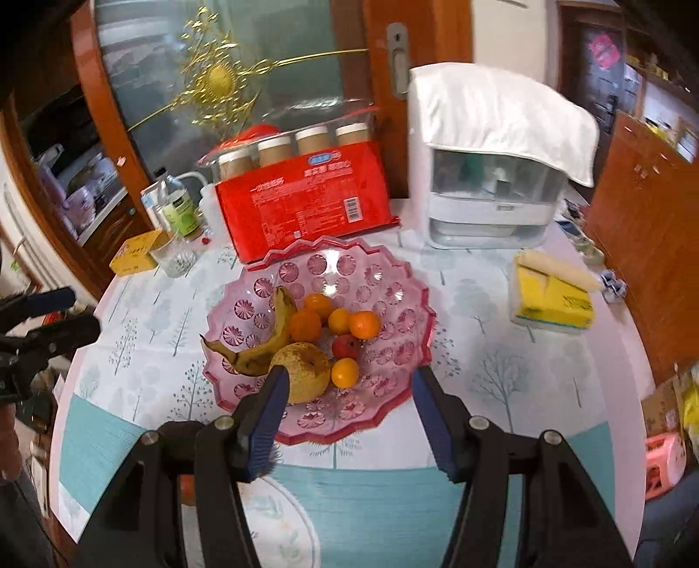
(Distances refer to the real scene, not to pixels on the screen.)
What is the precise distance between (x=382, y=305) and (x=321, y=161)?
0.241 metres

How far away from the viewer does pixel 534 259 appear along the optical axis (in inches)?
11.45

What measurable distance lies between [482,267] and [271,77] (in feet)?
1.730

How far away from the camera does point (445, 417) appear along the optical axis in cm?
7.9

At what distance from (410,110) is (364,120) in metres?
0.085

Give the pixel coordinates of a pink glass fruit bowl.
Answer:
(385,271)

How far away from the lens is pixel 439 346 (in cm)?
32.7

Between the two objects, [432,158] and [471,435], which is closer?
[471,435]

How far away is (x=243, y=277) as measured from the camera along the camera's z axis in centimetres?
35.3

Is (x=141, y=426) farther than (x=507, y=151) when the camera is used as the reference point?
Yes

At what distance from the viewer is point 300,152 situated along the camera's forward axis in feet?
1.228

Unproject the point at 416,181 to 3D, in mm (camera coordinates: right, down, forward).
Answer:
(106, -191, 389)

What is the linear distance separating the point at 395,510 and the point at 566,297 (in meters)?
0.342

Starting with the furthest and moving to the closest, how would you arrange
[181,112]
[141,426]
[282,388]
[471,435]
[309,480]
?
[181,112] → [141,426] → [309,480] → [282,388] → [471,435]

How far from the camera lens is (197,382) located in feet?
1.080

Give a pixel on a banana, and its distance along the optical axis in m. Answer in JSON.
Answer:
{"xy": [270, 346], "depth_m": 0.304}

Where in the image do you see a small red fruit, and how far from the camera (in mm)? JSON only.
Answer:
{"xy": [345, 348], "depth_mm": 307}

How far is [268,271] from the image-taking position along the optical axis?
0.370m

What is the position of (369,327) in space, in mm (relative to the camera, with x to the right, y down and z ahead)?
(22, 31, 309)

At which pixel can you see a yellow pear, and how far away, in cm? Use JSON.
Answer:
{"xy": [306, 372], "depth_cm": 25.7}

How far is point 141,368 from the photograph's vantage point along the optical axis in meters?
0.349
